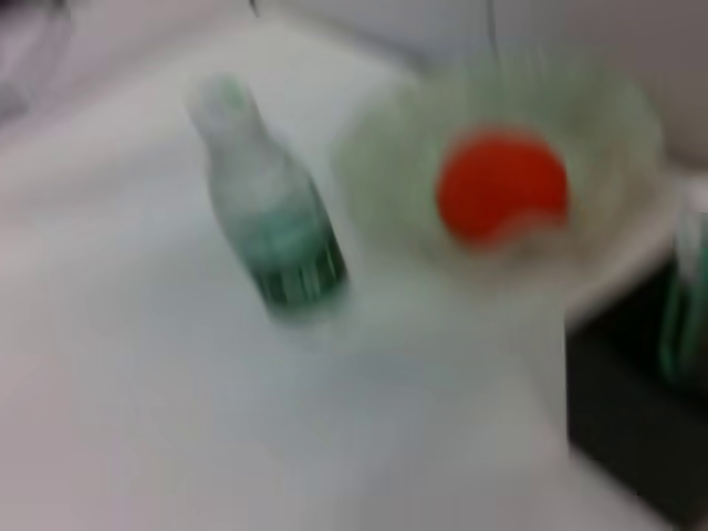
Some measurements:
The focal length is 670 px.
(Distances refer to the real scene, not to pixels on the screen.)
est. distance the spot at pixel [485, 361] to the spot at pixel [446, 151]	20.2cm
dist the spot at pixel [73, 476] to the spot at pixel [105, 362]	8.6cm
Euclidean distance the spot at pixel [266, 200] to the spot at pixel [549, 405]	18.9cm
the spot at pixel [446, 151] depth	53.5cm
